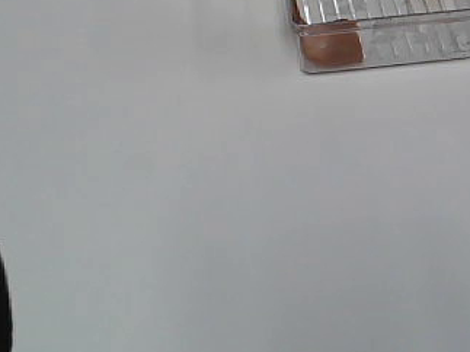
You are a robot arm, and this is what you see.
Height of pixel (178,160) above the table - 0.0 inches.
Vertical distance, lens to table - 14.1 inches.
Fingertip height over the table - 9.6 inches.
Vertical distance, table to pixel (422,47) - 0.7 inches.
